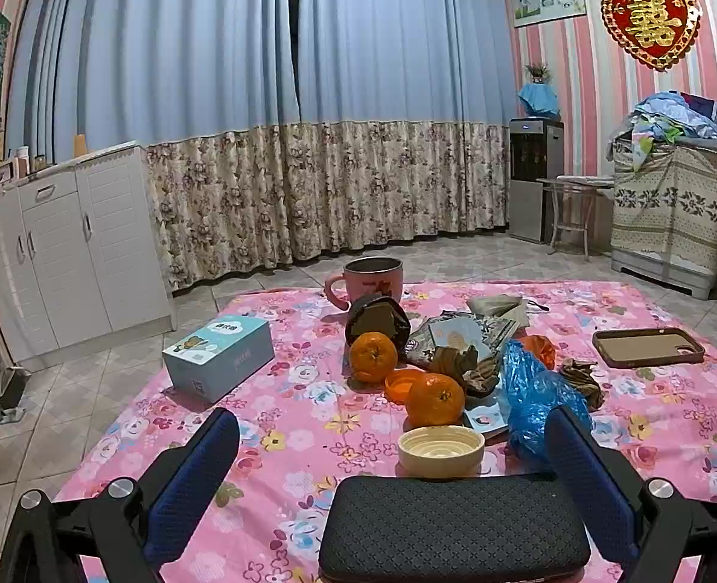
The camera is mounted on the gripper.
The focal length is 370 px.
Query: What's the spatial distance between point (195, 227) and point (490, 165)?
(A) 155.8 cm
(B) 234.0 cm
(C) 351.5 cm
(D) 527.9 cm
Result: B
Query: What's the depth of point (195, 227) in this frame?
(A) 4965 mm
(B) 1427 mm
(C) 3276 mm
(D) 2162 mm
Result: D
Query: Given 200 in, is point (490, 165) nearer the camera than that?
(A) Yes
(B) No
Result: A
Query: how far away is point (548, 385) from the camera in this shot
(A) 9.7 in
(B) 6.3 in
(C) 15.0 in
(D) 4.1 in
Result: A
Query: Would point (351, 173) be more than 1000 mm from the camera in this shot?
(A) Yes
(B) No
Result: A
